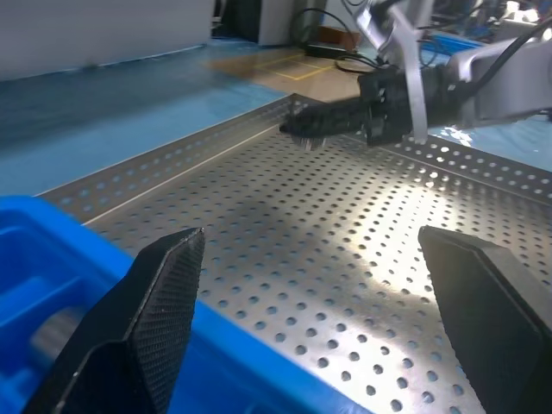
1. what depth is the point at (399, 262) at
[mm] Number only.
274
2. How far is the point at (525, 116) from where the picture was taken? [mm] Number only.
251
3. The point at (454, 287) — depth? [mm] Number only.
84
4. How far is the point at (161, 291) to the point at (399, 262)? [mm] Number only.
239
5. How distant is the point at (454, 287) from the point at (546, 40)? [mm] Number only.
250
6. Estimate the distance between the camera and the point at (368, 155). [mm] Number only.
447
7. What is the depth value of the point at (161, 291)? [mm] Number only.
73
